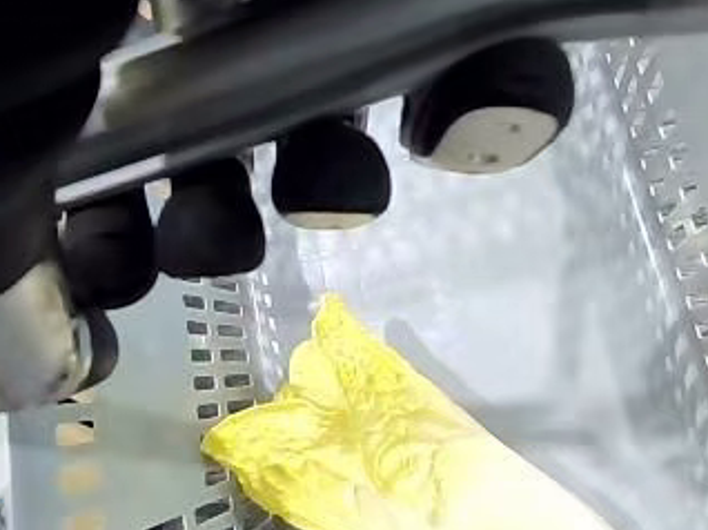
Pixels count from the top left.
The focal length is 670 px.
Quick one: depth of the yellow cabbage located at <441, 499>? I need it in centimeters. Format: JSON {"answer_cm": 30.2}
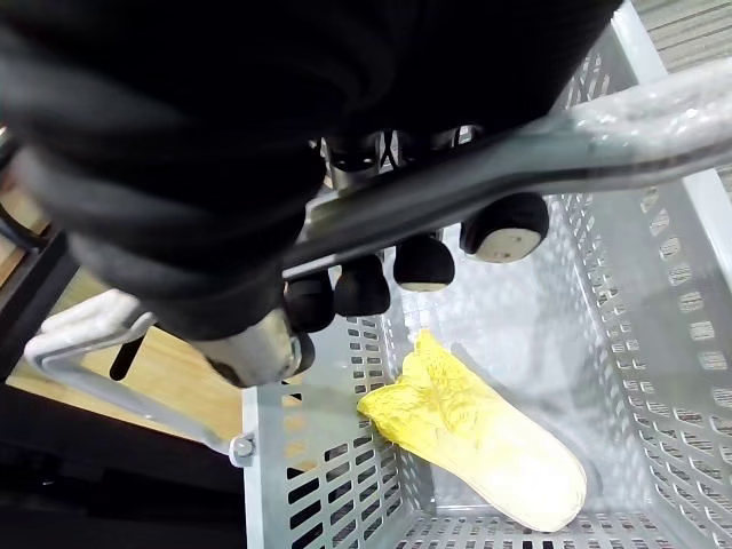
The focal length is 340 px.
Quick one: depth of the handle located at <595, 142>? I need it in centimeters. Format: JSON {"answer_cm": 6.9}
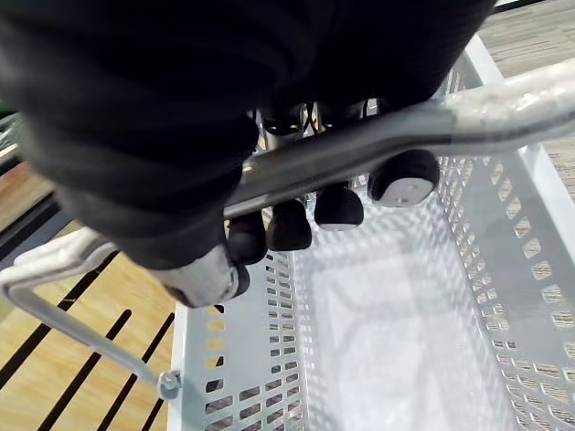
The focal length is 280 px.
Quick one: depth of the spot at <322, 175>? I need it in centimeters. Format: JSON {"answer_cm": 8.3}
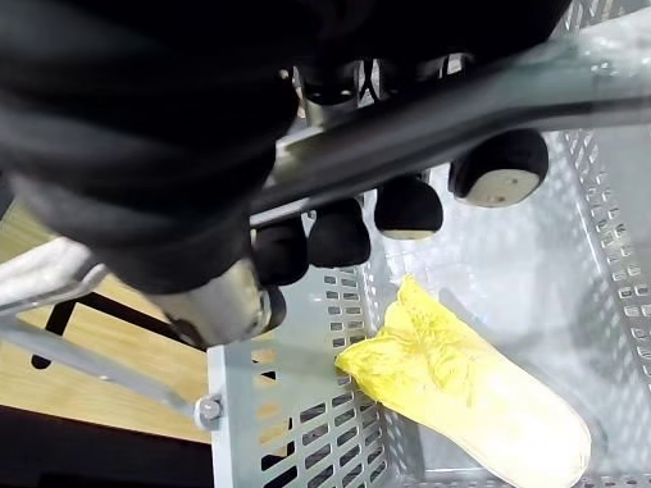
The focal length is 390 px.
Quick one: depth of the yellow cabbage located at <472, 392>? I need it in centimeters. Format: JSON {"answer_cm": 28.8}
